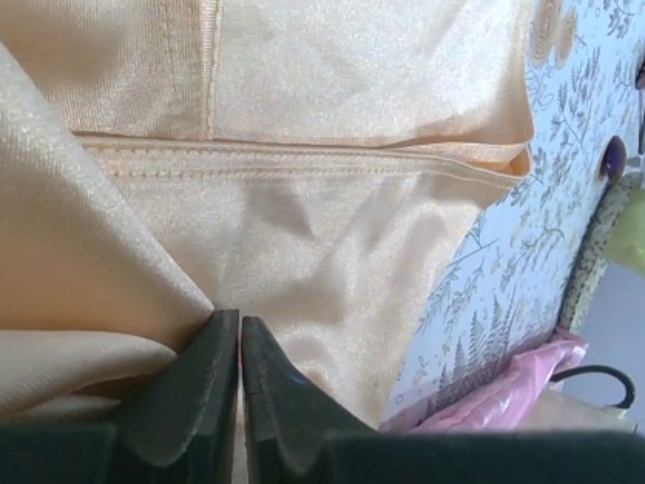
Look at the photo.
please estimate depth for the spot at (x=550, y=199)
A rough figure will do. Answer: 42 cm
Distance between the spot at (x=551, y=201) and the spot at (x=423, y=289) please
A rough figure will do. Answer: 20 cm
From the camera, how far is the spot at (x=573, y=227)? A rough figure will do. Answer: 52 cm
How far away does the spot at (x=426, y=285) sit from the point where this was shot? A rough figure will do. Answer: 26 cm
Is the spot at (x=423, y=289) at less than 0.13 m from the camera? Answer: No
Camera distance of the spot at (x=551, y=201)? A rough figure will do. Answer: 42 cm
